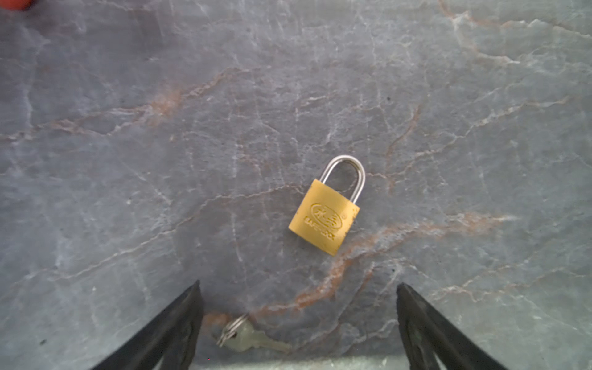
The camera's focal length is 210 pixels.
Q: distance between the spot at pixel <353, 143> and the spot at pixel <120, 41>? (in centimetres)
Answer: 12.3 cm.
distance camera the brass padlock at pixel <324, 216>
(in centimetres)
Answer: 9.2 cm.
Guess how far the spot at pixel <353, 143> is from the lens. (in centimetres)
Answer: 10.6 cm.
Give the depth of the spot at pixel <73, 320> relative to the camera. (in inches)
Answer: 3.7 in.
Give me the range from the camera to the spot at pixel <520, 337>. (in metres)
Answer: 0.107 m.
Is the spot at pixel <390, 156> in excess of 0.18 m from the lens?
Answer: Nope.
